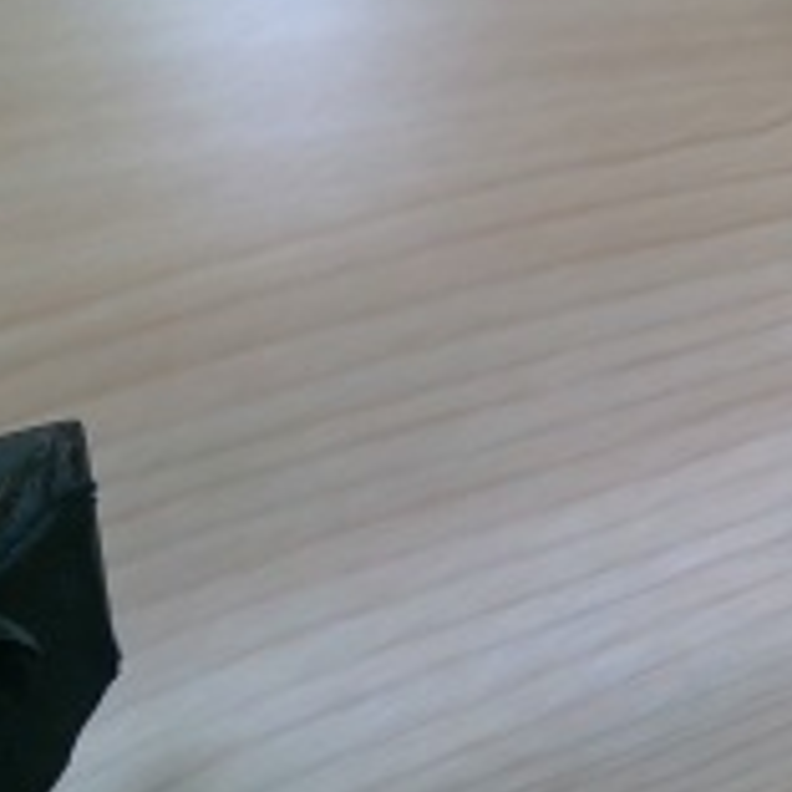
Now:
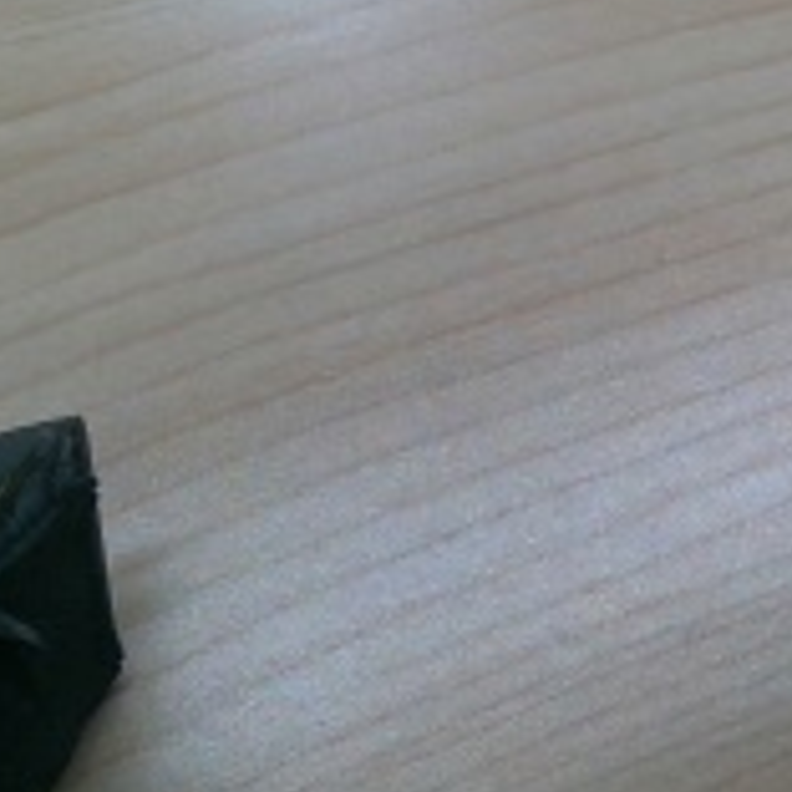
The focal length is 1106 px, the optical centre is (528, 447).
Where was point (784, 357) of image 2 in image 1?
[644, 548]
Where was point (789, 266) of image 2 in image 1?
[651, 469]
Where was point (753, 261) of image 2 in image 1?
[622, 465]
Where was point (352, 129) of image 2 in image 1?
[289, 344]
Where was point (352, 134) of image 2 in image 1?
[289, 349]
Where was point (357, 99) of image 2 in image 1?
[294, 318]
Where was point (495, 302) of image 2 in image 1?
[403, 497]
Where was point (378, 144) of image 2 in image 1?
[310, 358]
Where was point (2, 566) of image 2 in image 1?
on the gripper
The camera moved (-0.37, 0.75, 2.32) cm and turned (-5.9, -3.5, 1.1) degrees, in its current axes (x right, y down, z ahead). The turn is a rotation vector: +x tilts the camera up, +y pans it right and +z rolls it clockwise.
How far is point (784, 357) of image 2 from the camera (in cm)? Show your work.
In image 1: (644, 548)
Lens distortion: small
Without the rotation = (644, 548) rotated by (5.9, 3.5, -1.1) degrees = (713, 431)
Parallax in y = 431 - 357 = 74 px
Pixels from centre = 431 - 447 = -16 px
Depth = (focal length * move down - pixels from centre * move ahead) / parallax = (1106 * 0.75 - (-16) * 2.32) / 74 = (829.5 - (-37.12)) / 74 = 866.62 / 74 = 11.7 cm
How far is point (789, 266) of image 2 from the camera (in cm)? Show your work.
In image 1: (651, 469)
Lens distortion: small
Without the rotation = (651, 469) rotated by (5.9, 3.5, -1.1) degrees = (720, 352)
Parallax in y = 352 - 266 = 86 px
Pixels from centre = 352 - 447 = -95 px
Depth = (focal length * move down - pixels from centre * move ahead) / parallax = (1106 * 0.75 - (-95) * 2.32) / 86 = (829.5 - (-220.4)) / 86 = 1049.9 / 86 = 12.2 cm
